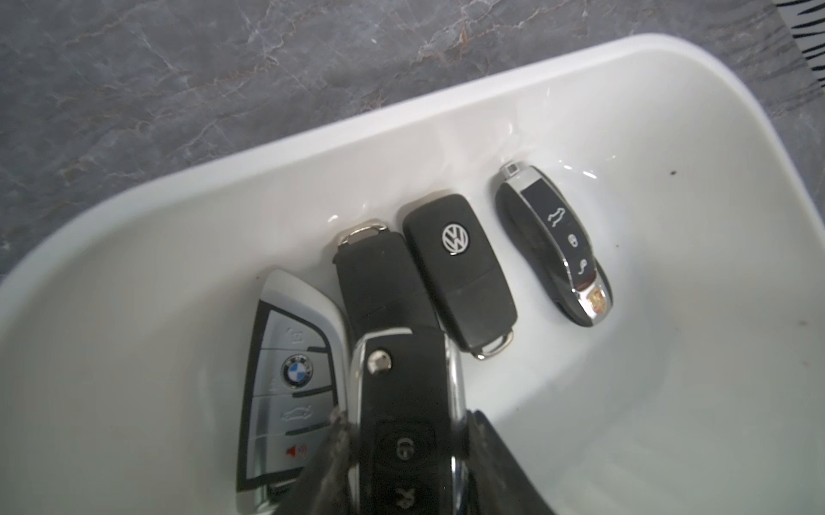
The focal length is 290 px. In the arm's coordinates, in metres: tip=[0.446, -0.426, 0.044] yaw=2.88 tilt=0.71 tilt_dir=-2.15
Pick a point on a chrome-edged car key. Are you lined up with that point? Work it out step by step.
Chrome-edged car key: pixel (542, 226)
Going straight down, the gripper lands at: (409, 423)
Offset right in the image ≈ 0.066 m
Offset up in the image ≈ 0.070 m
Image right, in the arm's axes = (cos(yaw), sin(yaw)) = (cos(2.88), sin(2.88)) = (-0.966, 0.259)
Image up, in the arm's axes = (-sin(yaw), cos(yaw)) = (-0.259, -0.966)
Move = offset right * image right + offset up * image up = 0.066 * (-0.966, 0.259) + 0.070 * (-0.259, -0.966) = (-0.082, -0.051) m
Target = tip + move = (0.446, -0.426) + (-0.082, -0.051) = (0.364, -0.477) m
Length of the move = sqrt((-0.082)^2 + (-0.051)^2) = 0.097 m
Lined up (within 0.02 m)? 0.097 >= 0.02, so no
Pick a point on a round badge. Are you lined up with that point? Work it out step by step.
Round badge: pixel (296, 371)
Going straight down, the gripper lands at: (409, 423)
Offset right in the image ≈ -0.037 m
Offset up in the image ≈ 0.014 m
Image right, in the arm's axes = (cos(yaw), sin(yaw)) = (cos(2.88), sin(2.88)) = (-0.966, 0.259)
Image up, in the arm's axes = (-sin(yaw), cos(yaw)) = (-0.259, -0.966)
Move = offset right * image right + offset up * image up = -0.037 * (-0.966, 0.259) + 0.014 * (-0.259, -0.966) = (0.032, -0.023) m
Target = tip + move = (0.446, -0.426) + (0.032, -0.023) = (0.478, -0.449) m
Length of the move = sqrt(0.032^2 + (-0.023)^2) = 0.039 m
Lined up (within 0.02 m)? 0.039 >= 0.02, so no
